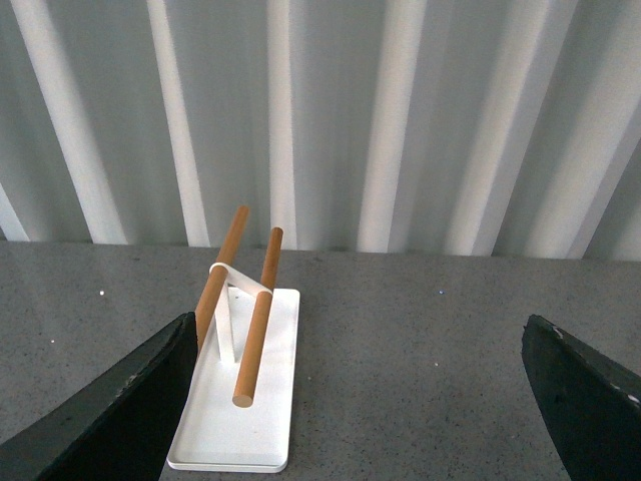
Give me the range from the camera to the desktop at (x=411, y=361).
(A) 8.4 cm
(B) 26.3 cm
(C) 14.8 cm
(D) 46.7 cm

D

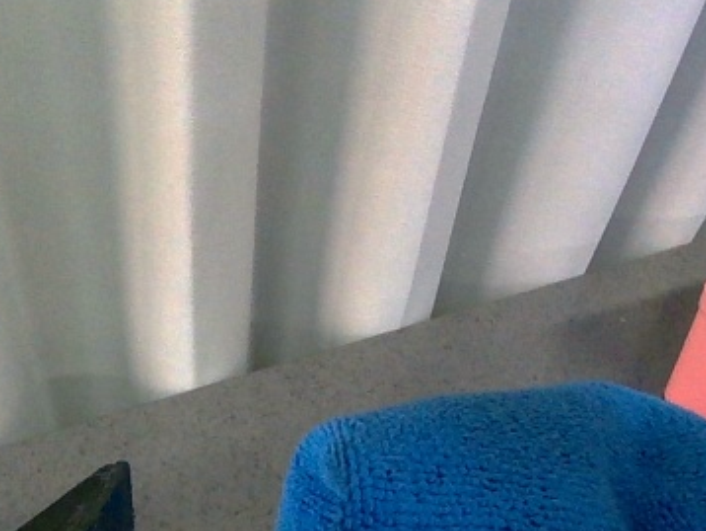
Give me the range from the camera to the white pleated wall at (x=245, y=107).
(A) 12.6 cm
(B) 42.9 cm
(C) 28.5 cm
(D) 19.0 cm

B

